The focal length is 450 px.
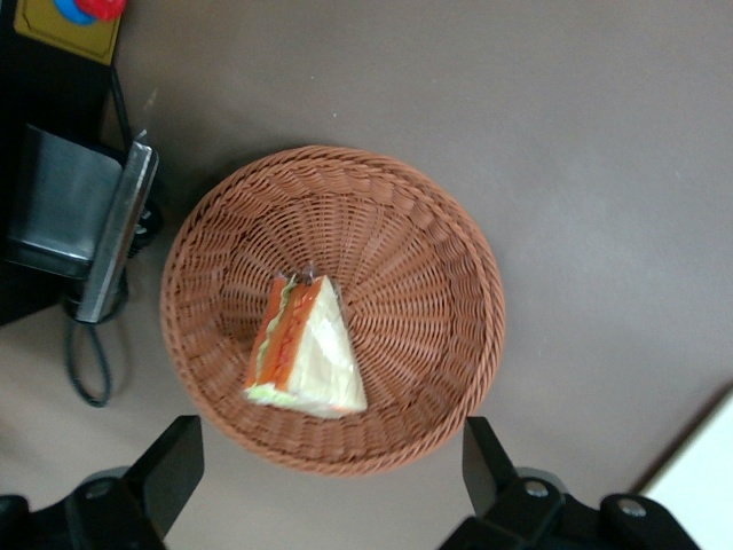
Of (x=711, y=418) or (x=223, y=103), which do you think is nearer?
(x=223, y=103)

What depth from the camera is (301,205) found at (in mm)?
392

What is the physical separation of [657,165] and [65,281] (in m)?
0.54

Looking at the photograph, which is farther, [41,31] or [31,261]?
[31,261]

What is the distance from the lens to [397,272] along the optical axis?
0.40 metres

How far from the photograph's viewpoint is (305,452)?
1.367ft

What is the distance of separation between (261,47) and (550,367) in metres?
0.39

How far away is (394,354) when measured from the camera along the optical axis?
0.42m

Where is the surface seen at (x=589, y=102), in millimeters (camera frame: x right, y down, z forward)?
(184, -150, 370)

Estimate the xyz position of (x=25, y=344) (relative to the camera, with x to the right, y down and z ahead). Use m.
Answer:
(-0.357, 0.066, 0.459)

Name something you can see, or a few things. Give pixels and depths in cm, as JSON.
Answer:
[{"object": "tray", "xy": [704, 481], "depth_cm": 44.6}, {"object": "basket", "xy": [447, 309], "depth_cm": 40.9}, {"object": "sandwich", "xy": [308, 350], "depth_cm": 33.5}]

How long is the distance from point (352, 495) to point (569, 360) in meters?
0.27

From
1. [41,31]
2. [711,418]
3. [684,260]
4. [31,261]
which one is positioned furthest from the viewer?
[711,418]

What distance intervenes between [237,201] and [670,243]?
380 mm

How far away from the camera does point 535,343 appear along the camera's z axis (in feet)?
1.40

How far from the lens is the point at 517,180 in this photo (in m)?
0.39

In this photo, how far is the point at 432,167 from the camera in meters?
0.39

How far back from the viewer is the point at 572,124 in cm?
37.5
